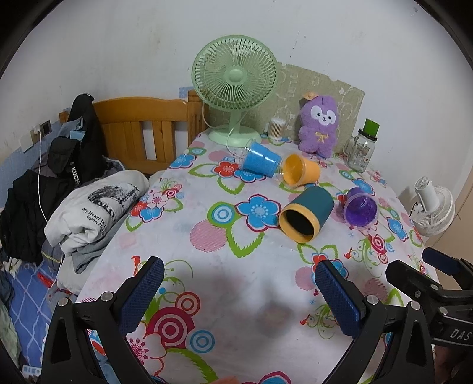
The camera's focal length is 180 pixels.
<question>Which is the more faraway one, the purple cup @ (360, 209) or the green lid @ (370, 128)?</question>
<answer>The green lid.</answer>
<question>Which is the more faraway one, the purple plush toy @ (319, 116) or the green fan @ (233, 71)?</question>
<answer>The purple plush toy.</answer>
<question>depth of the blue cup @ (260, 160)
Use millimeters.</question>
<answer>Around 380 mm.</answer>
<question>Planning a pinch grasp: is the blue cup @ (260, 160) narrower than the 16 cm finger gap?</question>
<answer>Yes.</answer>
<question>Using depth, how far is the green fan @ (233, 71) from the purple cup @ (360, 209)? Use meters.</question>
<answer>Around 0.430 m.</answer>
